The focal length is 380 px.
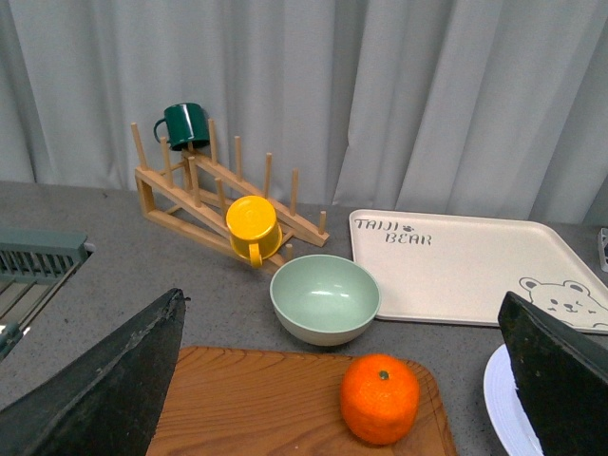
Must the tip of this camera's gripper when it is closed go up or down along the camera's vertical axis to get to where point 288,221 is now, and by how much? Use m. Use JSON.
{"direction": "up", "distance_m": 0.038}

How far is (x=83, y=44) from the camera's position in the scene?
0.634 m

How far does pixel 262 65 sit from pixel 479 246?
49.3cm

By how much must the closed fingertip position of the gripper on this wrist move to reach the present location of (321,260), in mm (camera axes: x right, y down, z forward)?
(15, 19, 419)

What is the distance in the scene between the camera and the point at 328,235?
64.7 centimetres

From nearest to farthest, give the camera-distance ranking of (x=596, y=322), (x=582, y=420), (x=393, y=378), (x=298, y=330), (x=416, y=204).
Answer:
1. (x=582, y=420)
2. (x=393, y=378)
3. (x=298, y=330)
4. (x=596, y=322)
5. (x=416, y=204)

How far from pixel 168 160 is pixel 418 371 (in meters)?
0.472

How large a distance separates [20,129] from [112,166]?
0.572ft

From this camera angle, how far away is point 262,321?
49.4 cm

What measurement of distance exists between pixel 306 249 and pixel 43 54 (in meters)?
0.549

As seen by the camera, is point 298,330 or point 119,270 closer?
point 298,330

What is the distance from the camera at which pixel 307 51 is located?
0.604 m

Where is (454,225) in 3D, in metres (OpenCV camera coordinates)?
(0.294, -0.015, 0.735)

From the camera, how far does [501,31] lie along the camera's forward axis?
58.4 centimetres

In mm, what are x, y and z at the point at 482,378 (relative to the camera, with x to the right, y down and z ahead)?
(208, 169, 439)

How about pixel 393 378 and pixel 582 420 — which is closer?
pixel 582 420

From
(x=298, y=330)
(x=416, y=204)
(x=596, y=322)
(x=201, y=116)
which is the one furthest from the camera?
(x=416, y=204)

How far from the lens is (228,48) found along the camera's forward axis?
24.96 inches

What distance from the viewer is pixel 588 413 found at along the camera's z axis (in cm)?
7.1

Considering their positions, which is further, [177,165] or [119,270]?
[177,165]

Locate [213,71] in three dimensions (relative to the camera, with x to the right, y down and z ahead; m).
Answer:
(-0.154, -0.277, 0.645)

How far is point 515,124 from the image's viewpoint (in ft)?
2.152

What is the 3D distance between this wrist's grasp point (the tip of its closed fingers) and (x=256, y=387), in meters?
0.337

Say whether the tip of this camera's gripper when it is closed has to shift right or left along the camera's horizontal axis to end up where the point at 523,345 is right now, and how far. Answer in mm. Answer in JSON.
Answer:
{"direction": "right", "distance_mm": 42}

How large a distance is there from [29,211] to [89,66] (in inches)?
11.28

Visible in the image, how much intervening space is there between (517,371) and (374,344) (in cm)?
39.7

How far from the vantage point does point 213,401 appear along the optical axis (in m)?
0.385
